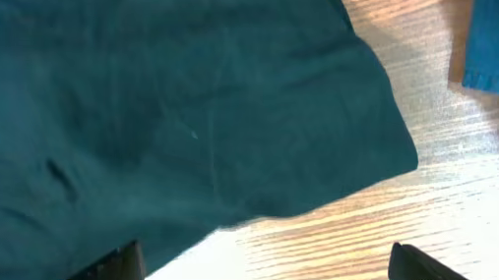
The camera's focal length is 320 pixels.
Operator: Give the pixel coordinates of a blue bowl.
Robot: I don't see the blue bowl anywhere in the frame.
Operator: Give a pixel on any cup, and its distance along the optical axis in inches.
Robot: I can't tell, because I don't see any cup.
Operator: is there a dark blue cloth here
Robot: Yes
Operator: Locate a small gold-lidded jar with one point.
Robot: I don't see a small gold-lidded jar.
